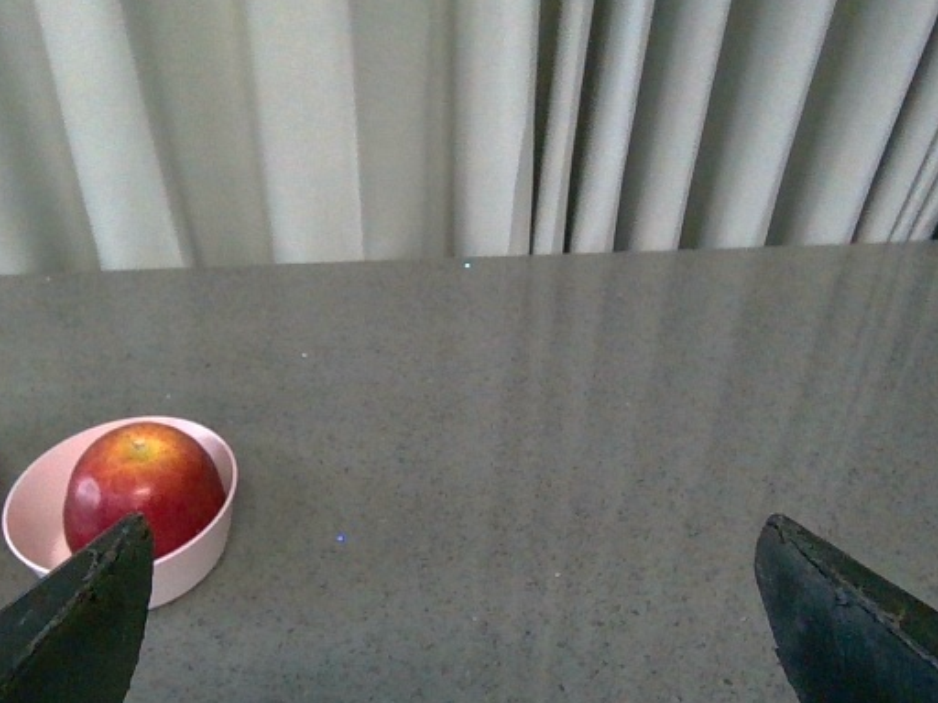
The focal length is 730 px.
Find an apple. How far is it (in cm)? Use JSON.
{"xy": [143, 467], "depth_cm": 35.7}
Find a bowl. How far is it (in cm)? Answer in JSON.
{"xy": [33, 509], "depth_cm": 38.7}
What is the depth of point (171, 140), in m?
0.666
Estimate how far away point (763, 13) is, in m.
0.600
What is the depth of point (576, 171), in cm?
68.1
